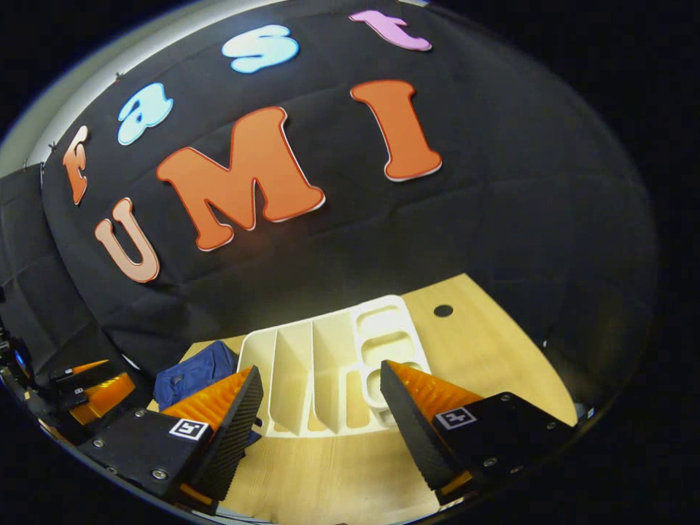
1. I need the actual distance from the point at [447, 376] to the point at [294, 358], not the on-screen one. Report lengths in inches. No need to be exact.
Approx. 14 in.
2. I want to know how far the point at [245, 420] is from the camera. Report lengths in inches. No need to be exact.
Approx. 3 in.
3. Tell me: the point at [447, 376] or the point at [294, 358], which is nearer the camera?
The point at [447, 376].
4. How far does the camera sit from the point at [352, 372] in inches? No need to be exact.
Approx. 20 in.
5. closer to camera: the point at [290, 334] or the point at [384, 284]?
The point at [290, 334].
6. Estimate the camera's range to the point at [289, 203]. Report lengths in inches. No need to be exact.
Approx. 21 in.
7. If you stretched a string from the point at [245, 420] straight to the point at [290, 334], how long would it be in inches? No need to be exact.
Approx. 16 in.
